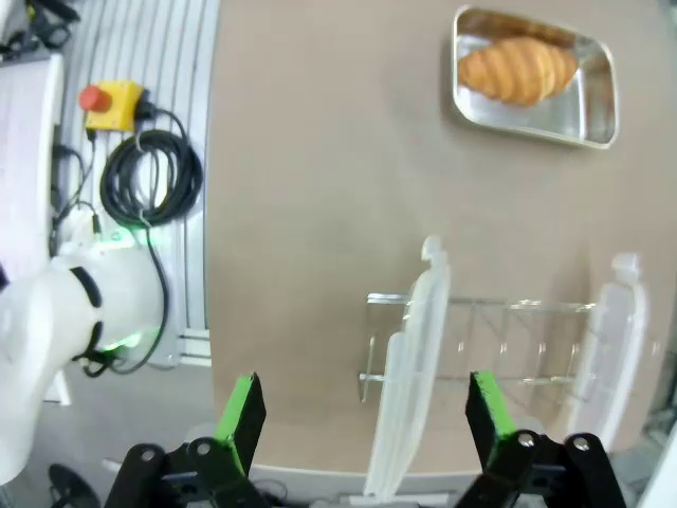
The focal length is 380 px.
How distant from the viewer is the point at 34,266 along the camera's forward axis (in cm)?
48.6

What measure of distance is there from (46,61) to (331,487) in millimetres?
1710

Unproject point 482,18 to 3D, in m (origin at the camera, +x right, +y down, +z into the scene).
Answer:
(0.142, -0.241, 0.303)

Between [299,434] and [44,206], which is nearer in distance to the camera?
[299,434]

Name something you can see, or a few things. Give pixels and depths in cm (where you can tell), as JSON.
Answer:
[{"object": "red stop button", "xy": [95, 97], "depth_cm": 41.1}, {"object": "lids", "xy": [407, 392]}, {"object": "container", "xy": [592, 109], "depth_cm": 33.4}, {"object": "wire rack", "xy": [475, 338]}]

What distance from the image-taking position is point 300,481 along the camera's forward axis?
1.459 m

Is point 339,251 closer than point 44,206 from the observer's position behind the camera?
Yes

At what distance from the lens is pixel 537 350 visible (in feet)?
1.266

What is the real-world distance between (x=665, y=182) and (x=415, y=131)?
341 mm

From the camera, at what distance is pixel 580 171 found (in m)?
0.358

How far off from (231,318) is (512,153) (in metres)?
0.347

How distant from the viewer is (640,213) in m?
0.358

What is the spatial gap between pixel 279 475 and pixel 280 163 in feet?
4.914

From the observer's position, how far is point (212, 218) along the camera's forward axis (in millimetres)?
387

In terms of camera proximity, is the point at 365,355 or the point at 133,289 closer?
the point at 365,355

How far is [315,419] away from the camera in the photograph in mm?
410

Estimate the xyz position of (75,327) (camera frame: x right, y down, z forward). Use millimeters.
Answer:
(-278, 67, 333)

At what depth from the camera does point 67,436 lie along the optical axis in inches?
57.73
